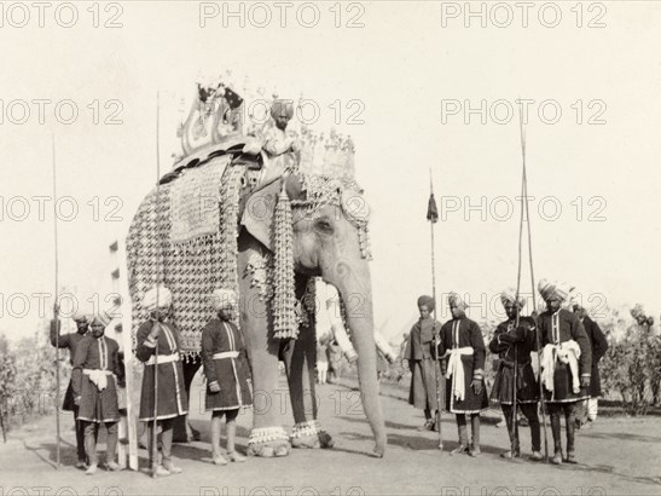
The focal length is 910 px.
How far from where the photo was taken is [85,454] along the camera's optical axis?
918 centimetres

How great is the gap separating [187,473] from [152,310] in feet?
5.12

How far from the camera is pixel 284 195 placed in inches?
381

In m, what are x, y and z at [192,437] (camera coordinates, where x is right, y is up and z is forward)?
(-1.64, -2.25, 10.85)

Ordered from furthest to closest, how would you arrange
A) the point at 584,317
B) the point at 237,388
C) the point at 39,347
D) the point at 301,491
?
1. the point at 39,347
2. the point at 584,317
3. the point at 237,388
4. the point at 301,491

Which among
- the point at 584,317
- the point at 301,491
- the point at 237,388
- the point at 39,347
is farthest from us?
the point at 39,347

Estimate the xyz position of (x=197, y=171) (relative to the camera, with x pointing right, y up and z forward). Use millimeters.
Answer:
(-1548, 893, 10604)

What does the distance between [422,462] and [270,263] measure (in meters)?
2.65

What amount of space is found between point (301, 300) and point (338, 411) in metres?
4.63

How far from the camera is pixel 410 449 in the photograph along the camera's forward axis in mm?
9880

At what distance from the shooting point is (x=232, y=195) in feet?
32.3

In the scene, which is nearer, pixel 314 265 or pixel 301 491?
pixel 301 491

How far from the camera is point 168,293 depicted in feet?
28.8

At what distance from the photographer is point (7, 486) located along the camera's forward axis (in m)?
7.97

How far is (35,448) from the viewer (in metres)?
10.5

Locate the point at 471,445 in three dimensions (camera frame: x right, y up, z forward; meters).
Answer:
(1.48, -2.07, 9.58)

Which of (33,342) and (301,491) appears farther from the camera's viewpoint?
(33,342)

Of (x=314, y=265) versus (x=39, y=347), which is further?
(x=39, y=347)

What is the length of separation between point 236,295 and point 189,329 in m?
0.97

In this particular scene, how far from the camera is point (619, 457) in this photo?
9.11 metres

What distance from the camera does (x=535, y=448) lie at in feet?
30.1

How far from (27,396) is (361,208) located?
23.1ft

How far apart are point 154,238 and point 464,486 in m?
5.01
